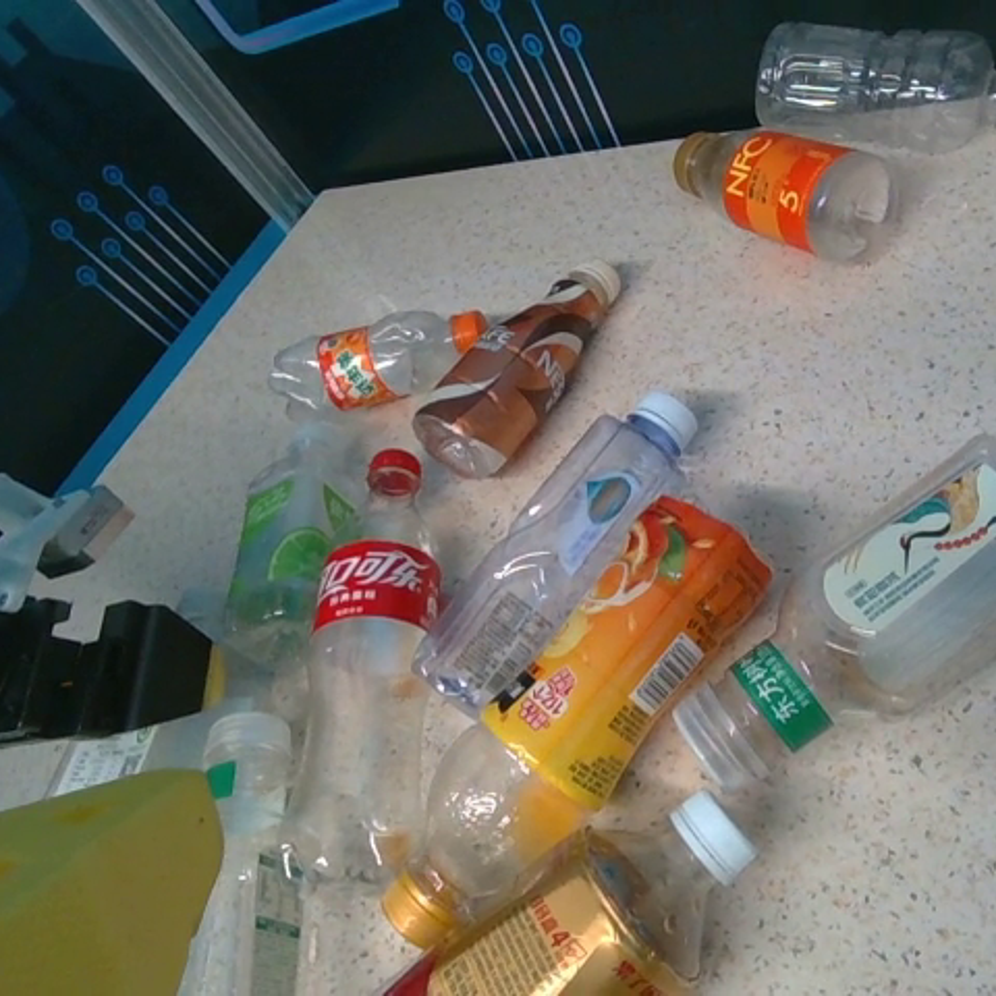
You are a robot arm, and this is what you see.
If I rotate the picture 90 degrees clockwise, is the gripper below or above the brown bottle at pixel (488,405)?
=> below
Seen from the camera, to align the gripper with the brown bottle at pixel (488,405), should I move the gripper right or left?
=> left
